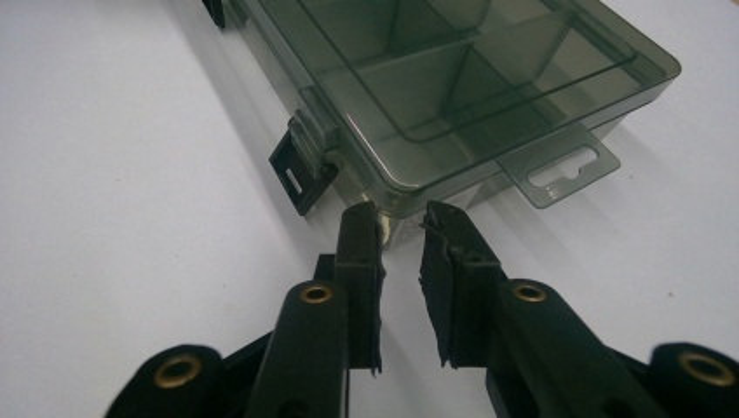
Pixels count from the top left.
(1) depth from camera for the black latch at column 300, row 175
Solution: 0.136 m
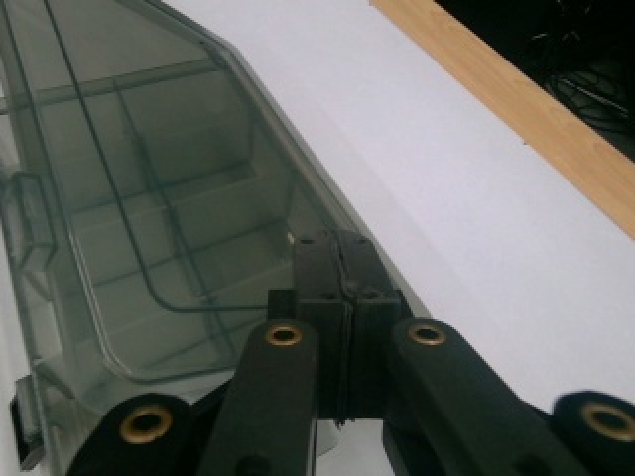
(2) depth from camera for pixel column 538, row 242
Solution: 0.266 m
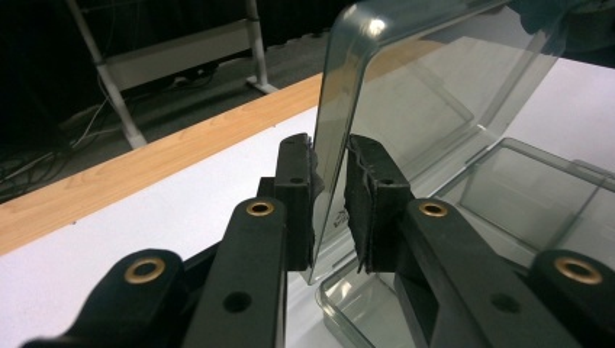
(3) depth from camera for the open box at column 522, row 196
Solution: 0.205 m
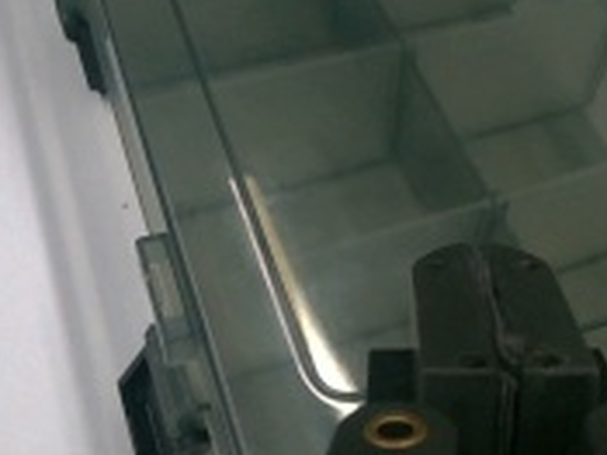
(4) depth from camera for pixel column 376, row 26
Solution: 0.193 m
